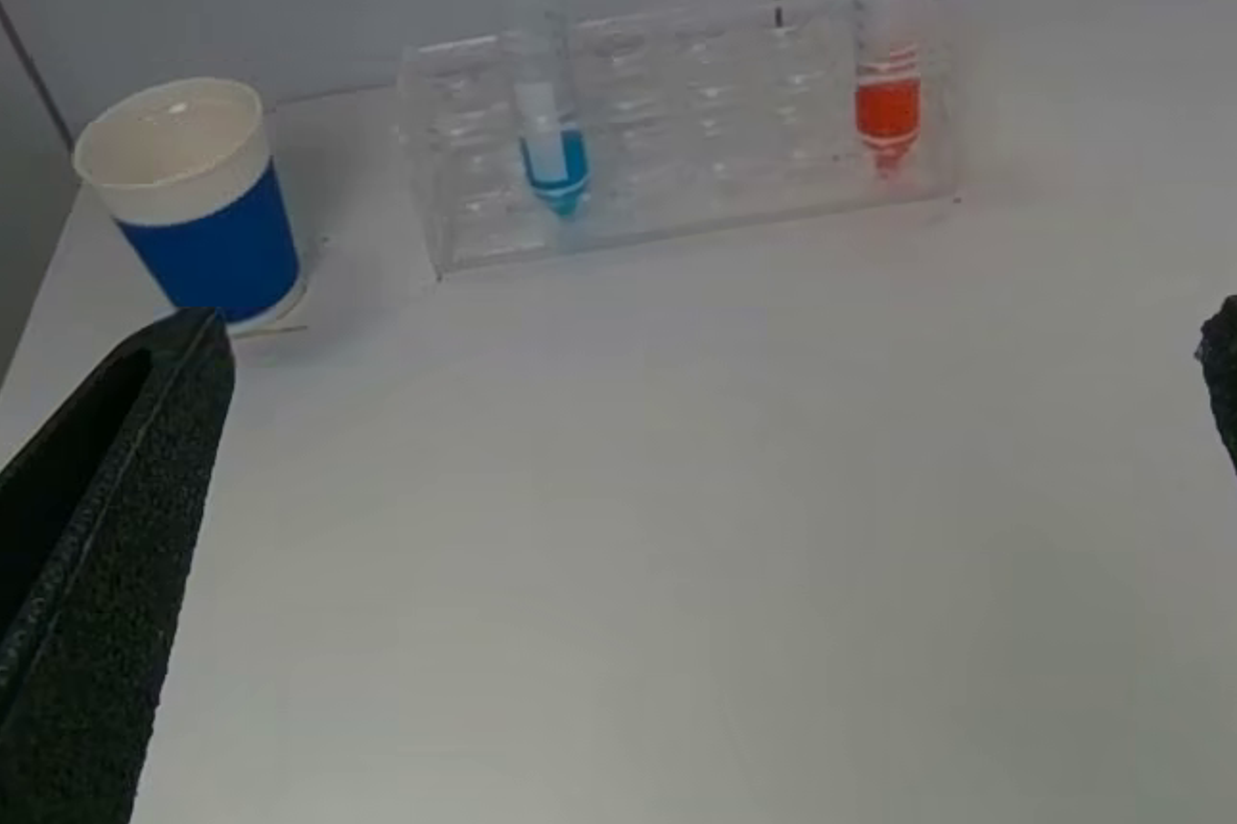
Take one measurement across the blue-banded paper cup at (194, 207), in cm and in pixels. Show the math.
Physical size ≈ 6.4 cm
Endpoints: (119, 225), (278, 188)
Apparent size = √((278 − 119)² + (225 − 188)²) = 163 px
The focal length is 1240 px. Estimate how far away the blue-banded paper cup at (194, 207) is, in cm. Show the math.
Distance from the camera = focal length × physical size / apparent size = 1240 × 6.4 / 163 = 48.7 cm
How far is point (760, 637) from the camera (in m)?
0.402
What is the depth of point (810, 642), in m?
0.397
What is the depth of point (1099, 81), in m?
0.584
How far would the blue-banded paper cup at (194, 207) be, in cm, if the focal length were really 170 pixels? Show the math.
Distance from the camera = focal length × physical size / apparent size = 170 × 6.4 / 163 = 6.7 cm
